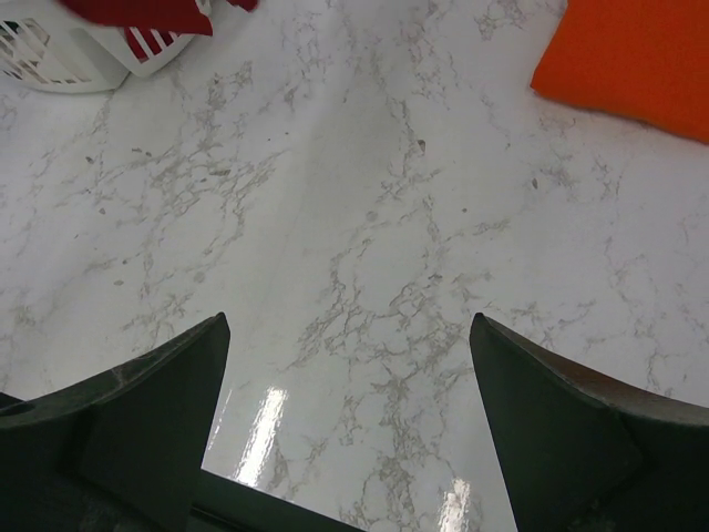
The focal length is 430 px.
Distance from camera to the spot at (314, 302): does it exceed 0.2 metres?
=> yes
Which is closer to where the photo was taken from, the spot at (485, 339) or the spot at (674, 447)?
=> the spot at (674, 447)
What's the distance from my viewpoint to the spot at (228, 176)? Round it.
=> 0.51 metres
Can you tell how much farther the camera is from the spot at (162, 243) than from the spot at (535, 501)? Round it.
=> 0.38 metres
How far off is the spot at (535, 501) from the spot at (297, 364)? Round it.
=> 0.32 metres
